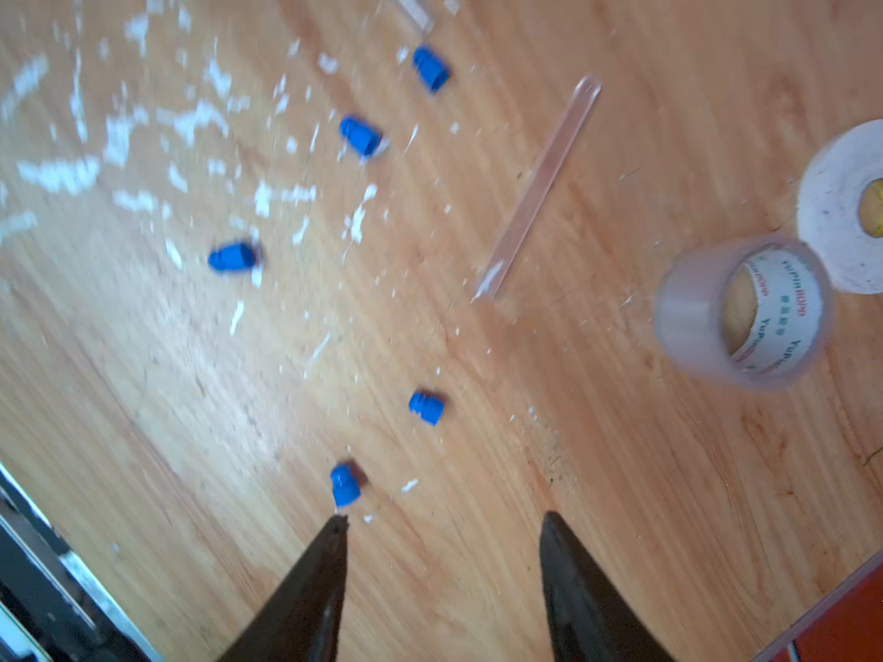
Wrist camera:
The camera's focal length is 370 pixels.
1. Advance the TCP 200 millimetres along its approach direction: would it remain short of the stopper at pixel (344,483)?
No.
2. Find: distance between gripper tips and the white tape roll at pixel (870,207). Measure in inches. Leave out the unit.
16
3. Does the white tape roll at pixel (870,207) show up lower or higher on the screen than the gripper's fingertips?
Higher.
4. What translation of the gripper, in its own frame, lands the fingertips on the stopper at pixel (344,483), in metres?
0.07 left, 0.10 down, 0.11 forward
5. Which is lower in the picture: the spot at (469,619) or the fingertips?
The spot at (469,619).
